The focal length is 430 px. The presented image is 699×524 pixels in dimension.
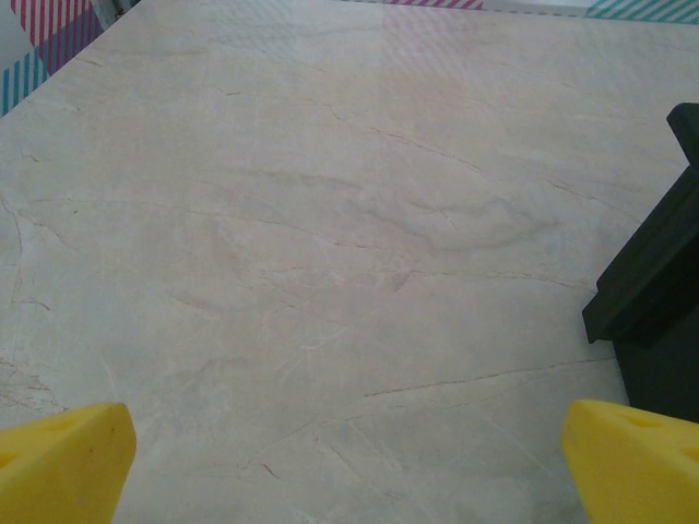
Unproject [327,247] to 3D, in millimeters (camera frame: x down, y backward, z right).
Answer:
(-7, -196, -7)

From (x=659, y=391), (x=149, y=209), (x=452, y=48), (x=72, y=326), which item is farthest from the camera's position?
(x=452, y=48)

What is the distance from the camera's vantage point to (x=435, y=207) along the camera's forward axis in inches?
8.29

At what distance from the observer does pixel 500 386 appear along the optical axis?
6.08 inches

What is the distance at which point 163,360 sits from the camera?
16.2 centimetres

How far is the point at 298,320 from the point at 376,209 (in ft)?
0.23

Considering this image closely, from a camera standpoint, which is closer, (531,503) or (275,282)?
(531,503)

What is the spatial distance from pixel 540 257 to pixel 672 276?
0.07 meters

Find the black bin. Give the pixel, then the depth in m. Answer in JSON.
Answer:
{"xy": [656, 283], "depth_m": 0.122}

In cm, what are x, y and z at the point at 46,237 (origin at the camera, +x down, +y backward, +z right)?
(-1.2, -20.2, -14.1)

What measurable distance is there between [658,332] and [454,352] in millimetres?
65

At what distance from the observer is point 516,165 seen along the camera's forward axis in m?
0.23

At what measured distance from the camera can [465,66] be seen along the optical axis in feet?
0.96

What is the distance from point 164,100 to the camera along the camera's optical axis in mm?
273

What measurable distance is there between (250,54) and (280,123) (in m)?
0.09

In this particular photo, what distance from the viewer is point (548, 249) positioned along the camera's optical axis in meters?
0.19

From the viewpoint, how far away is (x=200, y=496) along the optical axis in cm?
13.4

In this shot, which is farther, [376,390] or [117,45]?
[117,45]
